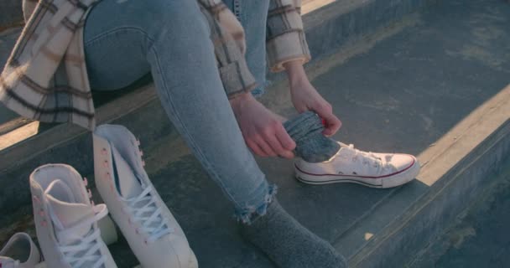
> Give me the width of the gray knit sock at (310,138), please.
Looks like 0.08 metres.
> Longest side of the white canvas sneaker at (360,168) — how long?
About 0.27 metres.
> depth from camera for the gray knit sock at (310,138)
Close to 1.76 metres.
> Along whichever side is longest, how long is the sneaker sole at (360,180)?
My estimate is 0.27 metres.
> In this picture, how far from the camera is the shirt cuff at (287,49)?
Approximately 1.77 metres.
